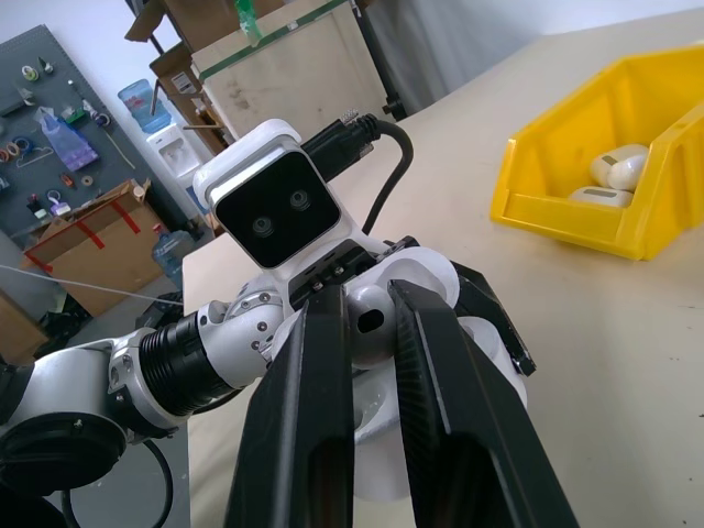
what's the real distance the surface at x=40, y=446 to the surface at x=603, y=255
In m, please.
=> I'd say 0.364 m.
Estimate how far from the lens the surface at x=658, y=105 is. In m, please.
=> 0.357 m or so.
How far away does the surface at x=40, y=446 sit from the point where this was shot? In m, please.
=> Maybe 0.228 m.
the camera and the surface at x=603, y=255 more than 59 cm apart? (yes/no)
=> no
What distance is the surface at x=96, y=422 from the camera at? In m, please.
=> Roughly 0.243 m from the viewpoint.
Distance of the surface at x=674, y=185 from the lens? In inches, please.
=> Maybe 9.8 in.
